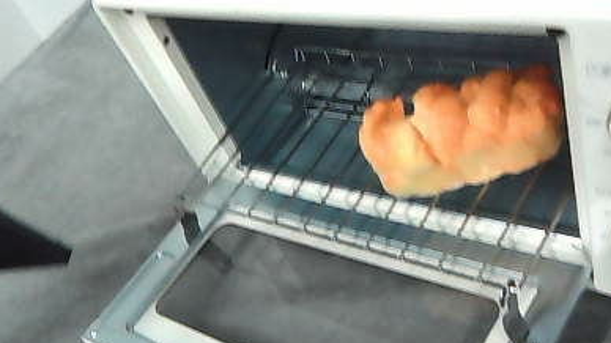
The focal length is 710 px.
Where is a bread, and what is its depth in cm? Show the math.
Pixel: (487, 129)
Endpoints: (451, 86), (474, 182)
Size in pixels = √((474 - 451)² + (182 - 86)²) = 99 px
Actual size ≈ 5.3 cm
Depth = focal length × actual size / size in pixels = 710 × 5.3 / 99 = 38.0 cm
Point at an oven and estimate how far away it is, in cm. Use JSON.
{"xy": [347, 318], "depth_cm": 47.8}
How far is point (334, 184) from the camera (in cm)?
48.8
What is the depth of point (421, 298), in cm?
46.5
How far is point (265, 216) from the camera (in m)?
0.529
